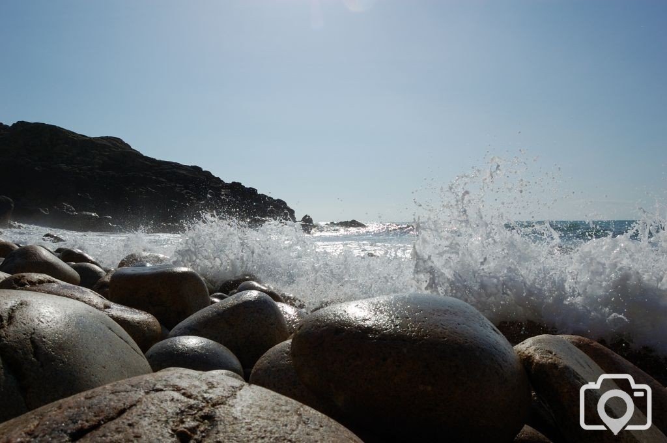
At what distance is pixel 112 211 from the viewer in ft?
132

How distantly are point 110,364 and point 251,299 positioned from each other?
1.72 meters

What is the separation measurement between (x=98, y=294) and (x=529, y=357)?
117 inches

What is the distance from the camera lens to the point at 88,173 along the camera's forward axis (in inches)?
1734

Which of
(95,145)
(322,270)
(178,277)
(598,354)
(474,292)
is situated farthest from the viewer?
(95,145)

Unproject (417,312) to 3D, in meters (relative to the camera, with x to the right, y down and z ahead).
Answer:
(0.40, 0.43, 2.24)

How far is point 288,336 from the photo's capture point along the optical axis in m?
3.73

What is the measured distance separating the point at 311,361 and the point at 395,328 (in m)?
0.42

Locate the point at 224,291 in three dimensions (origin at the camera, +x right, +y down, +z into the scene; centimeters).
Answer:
(-172, 111, 751)

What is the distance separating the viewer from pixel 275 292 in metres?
6.23

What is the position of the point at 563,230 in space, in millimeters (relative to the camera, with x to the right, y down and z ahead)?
(12065, 462, 24969)

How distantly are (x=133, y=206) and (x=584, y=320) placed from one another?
42424 millimetres

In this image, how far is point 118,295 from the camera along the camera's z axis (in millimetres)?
4664

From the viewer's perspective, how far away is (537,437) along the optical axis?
86.4 inches

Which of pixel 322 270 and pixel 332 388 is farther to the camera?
pixel 322 270

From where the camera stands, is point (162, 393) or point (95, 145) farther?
point (95, 145)

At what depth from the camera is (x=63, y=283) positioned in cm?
357

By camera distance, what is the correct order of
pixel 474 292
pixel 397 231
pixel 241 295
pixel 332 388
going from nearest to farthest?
pixel 332 388
pixel 241 295
pixel 474 292
pixel 397 231

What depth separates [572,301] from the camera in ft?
16.7

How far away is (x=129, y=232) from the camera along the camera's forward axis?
108 feet

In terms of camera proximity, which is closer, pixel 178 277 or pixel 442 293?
pixel 178 277

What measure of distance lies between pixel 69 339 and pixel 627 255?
5.66 meters

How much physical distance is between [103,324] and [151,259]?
6474 mm
